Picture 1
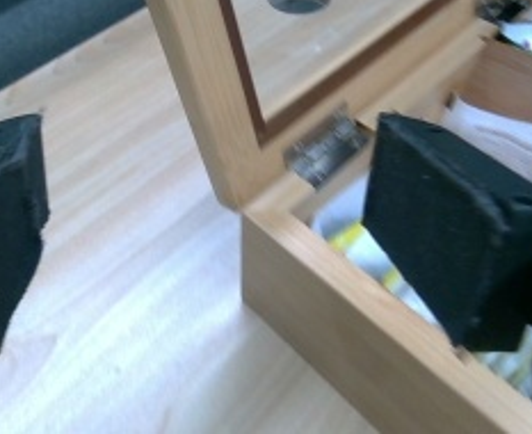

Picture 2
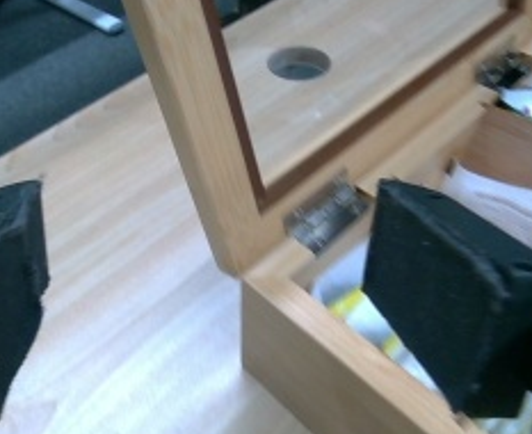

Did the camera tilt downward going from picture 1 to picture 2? No.
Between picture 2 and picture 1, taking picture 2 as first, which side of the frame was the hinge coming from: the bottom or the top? The bottom.
